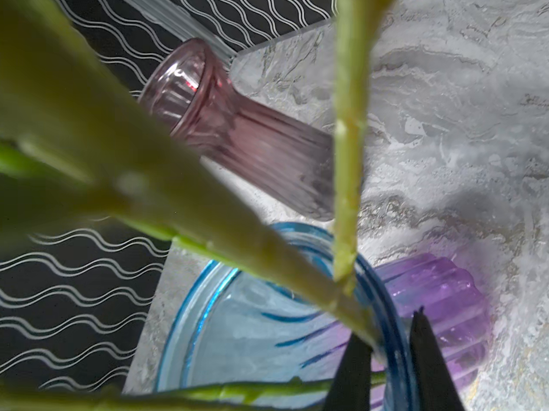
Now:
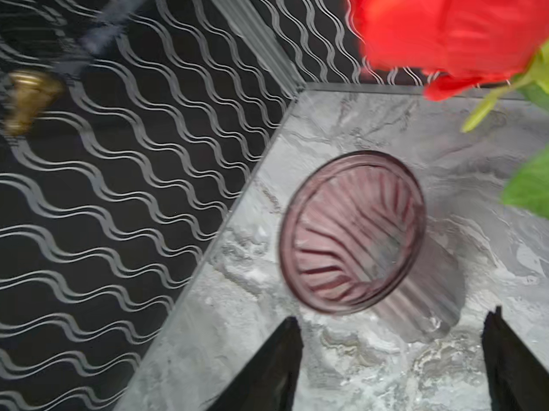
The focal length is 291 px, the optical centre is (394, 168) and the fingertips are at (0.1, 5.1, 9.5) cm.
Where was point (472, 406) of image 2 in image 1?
[377, 252]
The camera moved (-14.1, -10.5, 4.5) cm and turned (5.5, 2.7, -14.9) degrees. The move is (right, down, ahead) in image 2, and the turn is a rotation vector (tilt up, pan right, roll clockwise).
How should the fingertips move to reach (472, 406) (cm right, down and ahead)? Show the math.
Same point in image 1: (377, 252)
Lens distortion: small
With the camera's turn undone = (377, 252) rotated by (-5.5, -2.7, 14.9) degrees = (337, 274)
Parallax in x = 337 − 472 = -135 px
Pixels from centre = 337 − 394 = -57 px
Depth = (focal length × move right − pixels from centre × move ahead) / parallax = (291 × (-14.1) − (-57) × 4.5) / (-135) = (-4103.1 − (-256.5)) / (-135) = -3846.6 / (-135) = 28.5 cm
Right of the camera ≈ 7.7 cm
Down from the camera ≈ 21.8 cm
Offset = (right, down, depth) − fingertips = (7.7, 21.8, 28.5) − (0.1, 5.1, 9.5) = (7.6, 16.7, 19.0) cm
If I closed now, would that point be between the fingertips? no
